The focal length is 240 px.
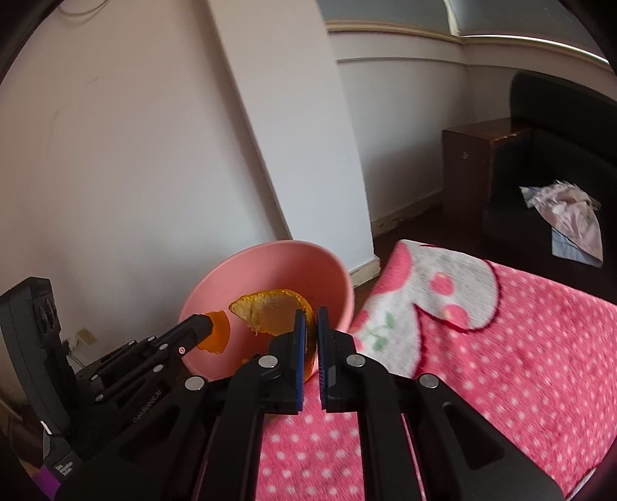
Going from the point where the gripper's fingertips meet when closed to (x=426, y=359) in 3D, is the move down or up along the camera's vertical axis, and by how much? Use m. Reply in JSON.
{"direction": "down", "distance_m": 0.064}

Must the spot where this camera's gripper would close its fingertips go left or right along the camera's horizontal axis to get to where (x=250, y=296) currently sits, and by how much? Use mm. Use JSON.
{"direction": "left", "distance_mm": 41}

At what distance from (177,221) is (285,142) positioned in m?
0.42

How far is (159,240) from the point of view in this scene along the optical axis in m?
0.68

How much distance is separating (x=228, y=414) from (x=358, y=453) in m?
0.16

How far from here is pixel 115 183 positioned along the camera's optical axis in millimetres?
523

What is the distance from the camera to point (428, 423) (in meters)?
0.05

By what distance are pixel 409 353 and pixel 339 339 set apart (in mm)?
149

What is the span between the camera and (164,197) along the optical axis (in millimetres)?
618

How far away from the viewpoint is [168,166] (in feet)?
1.90

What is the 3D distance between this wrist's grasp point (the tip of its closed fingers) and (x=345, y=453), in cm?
13.2

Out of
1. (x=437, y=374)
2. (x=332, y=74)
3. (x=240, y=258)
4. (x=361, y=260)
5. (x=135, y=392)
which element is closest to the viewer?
(x=135, y=392)

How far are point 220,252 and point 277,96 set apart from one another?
538 mm

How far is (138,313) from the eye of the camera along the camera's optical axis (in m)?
0.77

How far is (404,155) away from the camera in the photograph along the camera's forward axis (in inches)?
39.47

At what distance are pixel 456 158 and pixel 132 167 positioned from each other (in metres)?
0.98

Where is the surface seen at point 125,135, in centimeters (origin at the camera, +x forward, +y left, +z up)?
(47.0, 53.8, 34.4)

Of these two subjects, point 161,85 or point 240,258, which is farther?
point 161,85

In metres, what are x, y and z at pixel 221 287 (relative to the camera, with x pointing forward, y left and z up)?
(0.346, 0.136, -0.052)

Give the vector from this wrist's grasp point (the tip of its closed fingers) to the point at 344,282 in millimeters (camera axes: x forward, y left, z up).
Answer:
(126, -36, 5)

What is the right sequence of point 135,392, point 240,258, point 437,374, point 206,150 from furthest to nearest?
point 206,150 > point 240,258 > point 437,374 > point 135,392

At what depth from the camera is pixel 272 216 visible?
0.79 metres

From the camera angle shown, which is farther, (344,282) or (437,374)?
(344,282)

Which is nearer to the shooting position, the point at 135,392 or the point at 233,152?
the point at 135,392

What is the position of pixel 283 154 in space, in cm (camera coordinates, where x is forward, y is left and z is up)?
(58.8, 7.0, 26.3)

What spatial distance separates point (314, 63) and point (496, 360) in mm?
698

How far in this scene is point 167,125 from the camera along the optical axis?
1.688ft
